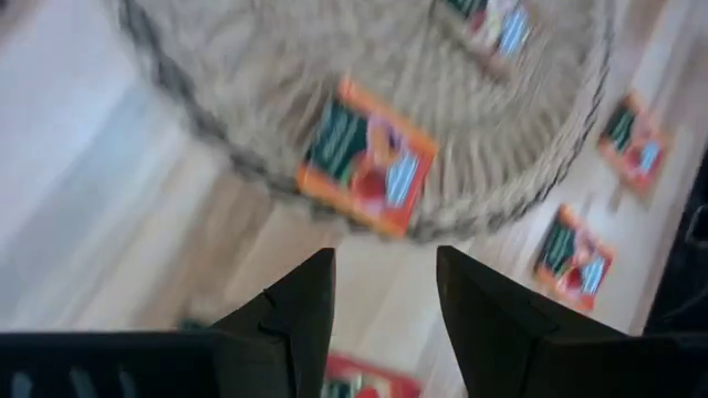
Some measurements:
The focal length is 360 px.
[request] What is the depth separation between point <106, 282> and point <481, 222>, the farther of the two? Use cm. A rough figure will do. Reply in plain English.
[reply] The depth of point <481, 222> minus the depth of point <106, 282> comes out to 9 cm.
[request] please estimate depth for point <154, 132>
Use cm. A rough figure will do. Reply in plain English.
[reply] The range from the camera to point <154, 132> is 16 cm.
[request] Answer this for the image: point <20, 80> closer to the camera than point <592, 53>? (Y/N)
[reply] Y
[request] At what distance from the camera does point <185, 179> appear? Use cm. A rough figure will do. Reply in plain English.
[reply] The distance between the lens and point <185, 179> is 17 cm.
